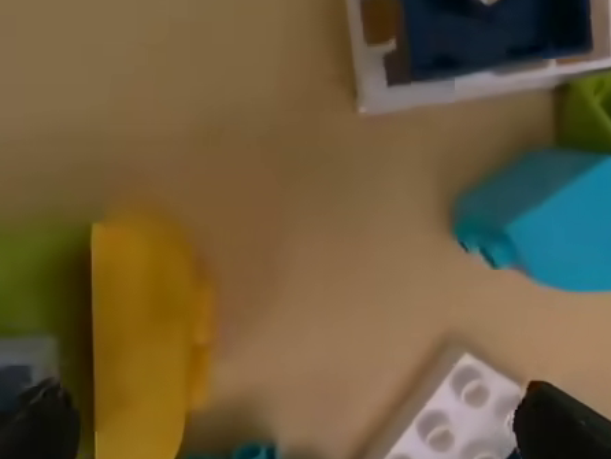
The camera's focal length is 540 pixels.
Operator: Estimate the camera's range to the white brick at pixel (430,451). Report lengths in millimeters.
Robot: The white brick at pixel (430,451) has a depth from the camera of 153 millimetres.
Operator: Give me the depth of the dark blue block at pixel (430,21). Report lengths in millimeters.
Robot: From the lens, the dark blue block at pixel (430,21) is about 95 millimetres away.
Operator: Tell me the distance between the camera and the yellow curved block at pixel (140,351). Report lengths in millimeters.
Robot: From the lens, the yellow curved block at pixel (140,351) is about 117 millimetres away.
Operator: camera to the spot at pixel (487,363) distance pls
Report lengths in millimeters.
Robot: The spot at pixel (487,363) has a depth from the camera of 160 millimetres.
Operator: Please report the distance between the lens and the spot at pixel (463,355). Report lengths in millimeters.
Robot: The spot at pixel (463,355) appears at a camera distance of 154 millimetres.
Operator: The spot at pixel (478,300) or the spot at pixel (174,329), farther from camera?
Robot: Out of the spot at pixel (478,300) and the spot at pixel (174,329), the one further from the camera is the spot at pixel (478,300).
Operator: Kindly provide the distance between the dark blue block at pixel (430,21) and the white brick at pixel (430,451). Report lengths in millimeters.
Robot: The dark blue block at pixel (430,21) and the white brick at pixel (430,451) are 116 millimetres apart.
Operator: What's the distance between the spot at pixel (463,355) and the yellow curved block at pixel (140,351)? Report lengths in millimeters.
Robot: Straight-line distance, the spot at pixel (463,355) to the yellow curved block at pixel (140,351): 90 millimetres.
